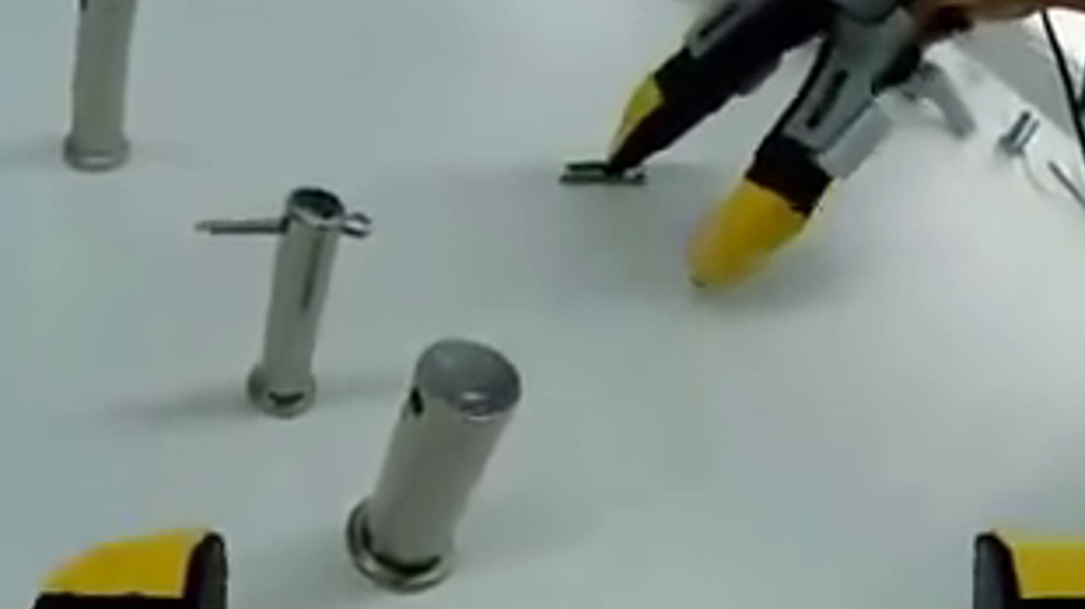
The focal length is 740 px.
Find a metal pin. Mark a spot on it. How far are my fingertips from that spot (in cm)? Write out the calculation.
Where the fingertips would meet: at (607, 567), depth ≈ 11.6 cm
Metal pin: at (463, 397), depth ≈ 12.5 cm
Ahead = object depth − fingertip depth = 12.5 − 11.6 = 0.9 cm
Right of the fingertips ≈ -2.5 cm
Down from the fingertips ≈ -2.8 cm
Straight-line distance = √(ahead² + right² + down²) = √(0.9² + (-2.5)² + (-2.8)²) = 3.9 cm
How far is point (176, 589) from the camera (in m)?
0.08
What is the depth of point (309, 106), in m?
0.30
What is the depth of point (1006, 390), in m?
0.35
